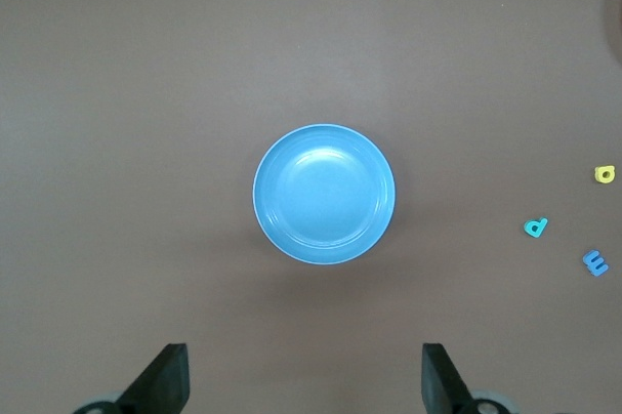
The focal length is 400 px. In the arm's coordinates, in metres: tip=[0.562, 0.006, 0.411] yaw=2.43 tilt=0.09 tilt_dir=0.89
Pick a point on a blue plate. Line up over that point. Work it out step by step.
Blue plate: pixel (324, 195)
Spot straight below the gripper: (322, 194)
Gap right in the picture ≈ 0.002 m
Gap up in the picture ≈ -0.001 m
Picture right, in the arm's axes = (cos(yaw), sin(yaw)) = (cos(2.43), sin(2.43)) = (-0.757, 0.653)
Picture up, in the arm's axes = (-sin(yaw), cos(yaw)) = (-0.653, -0.757)
Move = gap right × picture right + gap up × picture up = 0.002 × (-0.757, 0.653) + (-0.001) × (-0.653, -0.757) = (-0.001, 0.002) m
New position = tip + move = (0.562, 0.006) + (-0.001, 0.002) = (0.561, 0.008) m
Length of the move = √((-0.001)² + 0.002²) = 0.002 m
Already lined up (within 0.02 m)? 0.002 < 0.02, so yes
